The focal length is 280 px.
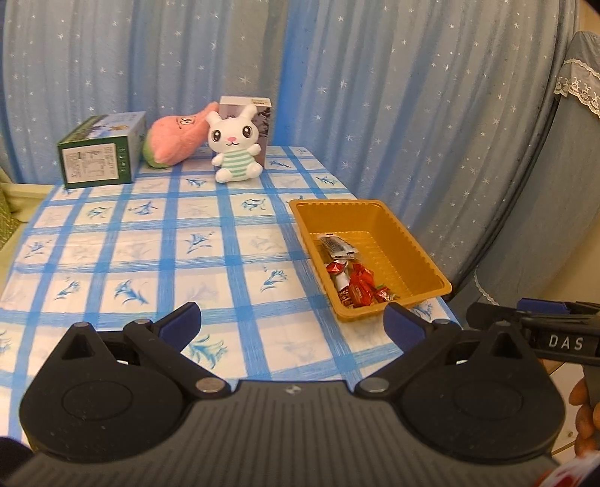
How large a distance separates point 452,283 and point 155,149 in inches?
61.23

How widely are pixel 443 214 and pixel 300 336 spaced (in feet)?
3.740

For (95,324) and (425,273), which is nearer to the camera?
(95,324)

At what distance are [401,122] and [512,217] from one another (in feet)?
2.260

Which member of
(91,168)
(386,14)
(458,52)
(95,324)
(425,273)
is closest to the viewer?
(95,324)

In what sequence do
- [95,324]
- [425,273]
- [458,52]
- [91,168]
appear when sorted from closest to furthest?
[95,324], [425,273], [91,168], [458,52]

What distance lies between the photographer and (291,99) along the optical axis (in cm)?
88.7

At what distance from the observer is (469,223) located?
3.851 ft

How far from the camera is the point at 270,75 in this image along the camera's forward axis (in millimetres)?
790

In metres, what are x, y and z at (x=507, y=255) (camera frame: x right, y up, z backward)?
(0.950, -0.085, -0.970)

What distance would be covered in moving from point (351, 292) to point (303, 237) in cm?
12.4

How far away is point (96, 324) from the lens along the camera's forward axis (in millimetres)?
320

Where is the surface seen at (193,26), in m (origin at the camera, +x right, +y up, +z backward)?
(-0.328, 0.694, -0.689)

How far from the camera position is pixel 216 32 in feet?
2.361

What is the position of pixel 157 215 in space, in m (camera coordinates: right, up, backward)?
(-0.282, 0.045, -0.537)

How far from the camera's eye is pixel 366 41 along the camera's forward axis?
2.403 feet

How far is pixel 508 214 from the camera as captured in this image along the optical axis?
1019mm

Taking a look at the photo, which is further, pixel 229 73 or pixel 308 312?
pixel 229 73

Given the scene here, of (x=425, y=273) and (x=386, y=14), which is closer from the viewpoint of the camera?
(x=425, y=273)

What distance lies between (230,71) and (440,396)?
0.919 m

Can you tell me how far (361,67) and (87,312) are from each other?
985 mm

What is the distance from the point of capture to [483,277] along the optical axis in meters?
1.124

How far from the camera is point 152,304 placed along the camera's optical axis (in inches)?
14.79
